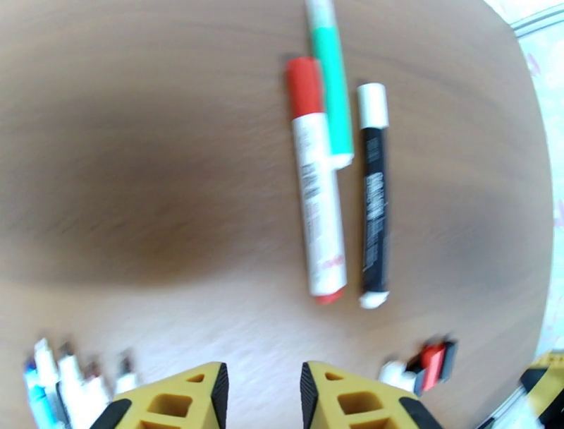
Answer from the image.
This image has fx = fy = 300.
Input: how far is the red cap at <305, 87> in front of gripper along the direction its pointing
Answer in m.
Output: Around 0.116 m to go.
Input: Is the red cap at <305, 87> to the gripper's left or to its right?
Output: I'd say right.
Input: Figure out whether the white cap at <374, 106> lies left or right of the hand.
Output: right
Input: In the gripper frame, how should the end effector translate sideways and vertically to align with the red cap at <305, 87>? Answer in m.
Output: The sideways and vertical offset from the gripper's axis to the red cap at <305, 87> is 0.020 m right and 0.082 m up.
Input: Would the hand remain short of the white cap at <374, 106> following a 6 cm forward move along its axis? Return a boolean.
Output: true
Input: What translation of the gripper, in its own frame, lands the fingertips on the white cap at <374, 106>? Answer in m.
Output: You'd move 0.067 m right, 0.073 m up and 0.129 m forward.
